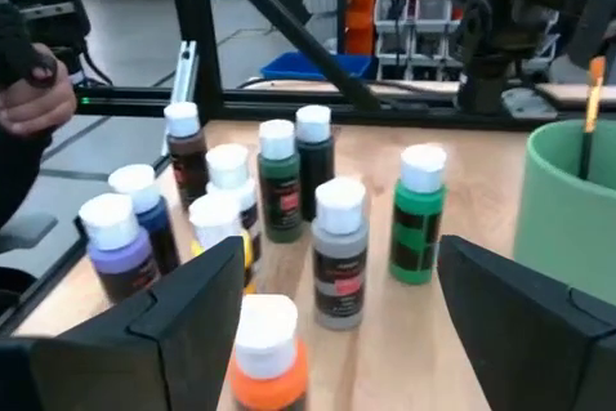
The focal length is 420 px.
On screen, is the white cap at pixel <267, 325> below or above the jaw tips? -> The white cap at pixel <267, 325> appears below the jaw tips in the shot.
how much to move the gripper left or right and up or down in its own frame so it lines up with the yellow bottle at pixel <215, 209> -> To center the yellow bottle at pixel <215, 209> on the tool axis, the gripper moves 56 millimetres to the left and 37 millimetres down.
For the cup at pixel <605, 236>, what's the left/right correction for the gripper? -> 134 millimetres to the right to line up with the cup at pixel <605, 236>.
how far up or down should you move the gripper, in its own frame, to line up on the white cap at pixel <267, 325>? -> Around 48 millimetres down, I think.
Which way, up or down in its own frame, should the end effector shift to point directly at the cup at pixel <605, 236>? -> In the end effector's frame, the vertical direction toward the cup at pixel <605, 236> is down.
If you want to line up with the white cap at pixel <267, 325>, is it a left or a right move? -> For the white cap at pixel <267, 325>, it's left.
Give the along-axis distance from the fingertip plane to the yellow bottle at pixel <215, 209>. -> 111 millimetres along the approach axis.
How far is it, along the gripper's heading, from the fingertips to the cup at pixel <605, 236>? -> Roughly 80 millimetres ahead of the tips.
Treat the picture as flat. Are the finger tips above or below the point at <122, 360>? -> In the picture, the finger tips are above the point at <122, 360>.
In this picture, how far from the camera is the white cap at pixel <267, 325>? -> It's roughly 154 millimetres from the lens.
